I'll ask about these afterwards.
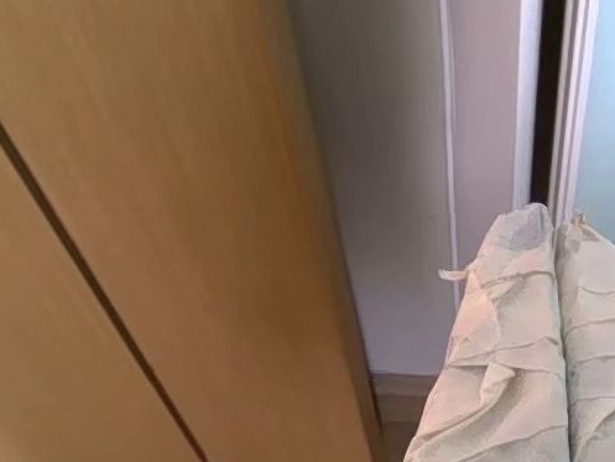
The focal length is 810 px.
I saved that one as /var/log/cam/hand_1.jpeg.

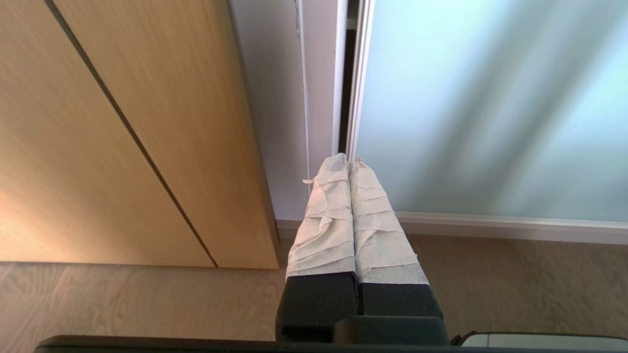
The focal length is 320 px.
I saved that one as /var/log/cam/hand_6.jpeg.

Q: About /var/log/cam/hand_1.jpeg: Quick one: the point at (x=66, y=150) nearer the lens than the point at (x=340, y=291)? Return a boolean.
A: true
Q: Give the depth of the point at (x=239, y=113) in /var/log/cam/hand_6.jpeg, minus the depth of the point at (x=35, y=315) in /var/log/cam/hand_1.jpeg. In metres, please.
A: -0.183 metres
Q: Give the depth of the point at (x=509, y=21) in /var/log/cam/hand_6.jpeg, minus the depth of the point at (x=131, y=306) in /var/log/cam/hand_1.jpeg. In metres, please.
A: -0.131 metres
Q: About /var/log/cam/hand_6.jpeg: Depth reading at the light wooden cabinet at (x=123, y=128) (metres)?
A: 0.402 metres
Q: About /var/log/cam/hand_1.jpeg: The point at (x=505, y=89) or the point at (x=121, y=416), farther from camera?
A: the point at (x=121, y=416)
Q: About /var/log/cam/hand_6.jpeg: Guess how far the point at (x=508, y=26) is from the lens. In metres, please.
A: 0.425 metres
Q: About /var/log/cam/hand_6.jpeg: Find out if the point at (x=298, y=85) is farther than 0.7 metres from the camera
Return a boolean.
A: false
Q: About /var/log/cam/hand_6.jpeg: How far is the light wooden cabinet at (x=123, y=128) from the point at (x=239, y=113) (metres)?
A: 0.154 metres
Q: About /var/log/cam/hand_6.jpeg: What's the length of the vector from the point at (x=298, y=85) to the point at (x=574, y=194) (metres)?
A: 0.709 metres
